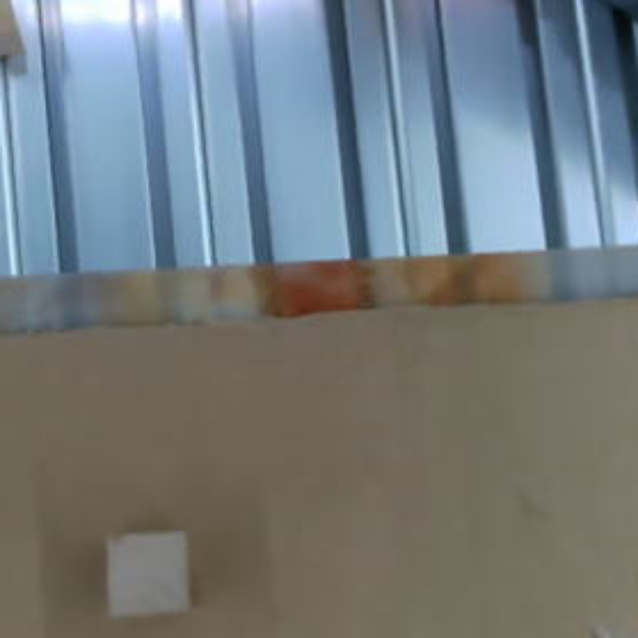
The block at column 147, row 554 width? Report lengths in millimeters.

28

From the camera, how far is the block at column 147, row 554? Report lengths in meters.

0.367

